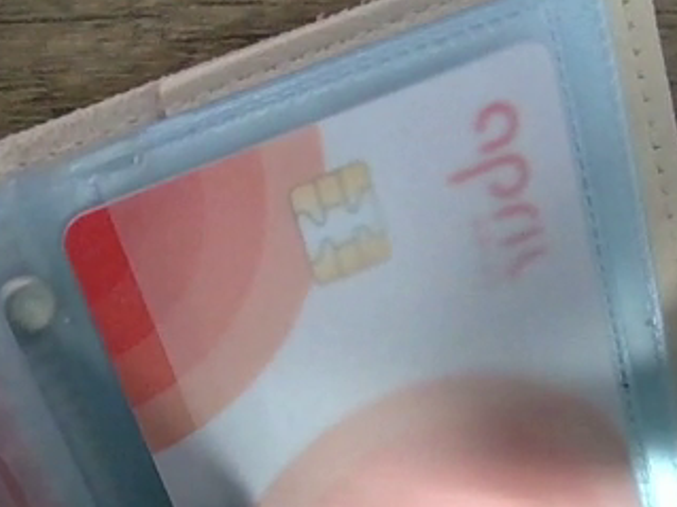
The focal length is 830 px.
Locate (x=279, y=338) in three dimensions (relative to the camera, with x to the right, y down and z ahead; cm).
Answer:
(-0.6, 0.9, 8.9)

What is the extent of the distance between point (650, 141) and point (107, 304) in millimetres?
68

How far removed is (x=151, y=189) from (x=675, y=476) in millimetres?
81

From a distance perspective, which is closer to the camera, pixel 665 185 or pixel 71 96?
pixel 71 96

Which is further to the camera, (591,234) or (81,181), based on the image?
(591,234)

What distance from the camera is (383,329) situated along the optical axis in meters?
0.093

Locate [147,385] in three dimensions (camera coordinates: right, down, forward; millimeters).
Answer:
(-20, 14, 85)

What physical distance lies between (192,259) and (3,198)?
0.020m

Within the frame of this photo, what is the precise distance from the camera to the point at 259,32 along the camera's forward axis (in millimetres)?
88

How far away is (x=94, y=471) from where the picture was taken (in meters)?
0.084

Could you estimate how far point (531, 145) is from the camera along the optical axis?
96mm

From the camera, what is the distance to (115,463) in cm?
8.5

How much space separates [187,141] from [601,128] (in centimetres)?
4.9

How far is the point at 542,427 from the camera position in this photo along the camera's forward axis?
10.5cm

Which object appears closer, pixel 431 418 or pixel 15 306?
pixel 15 306

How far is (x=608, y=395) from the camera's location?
109mm

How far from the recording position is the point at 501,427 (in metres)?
0.103

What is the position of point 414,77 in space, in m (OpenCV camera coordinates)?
(0.008, -0.018, 0.090)

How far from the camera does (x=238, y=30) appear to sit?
0.087 m

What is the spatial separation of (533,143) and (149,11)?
44mm
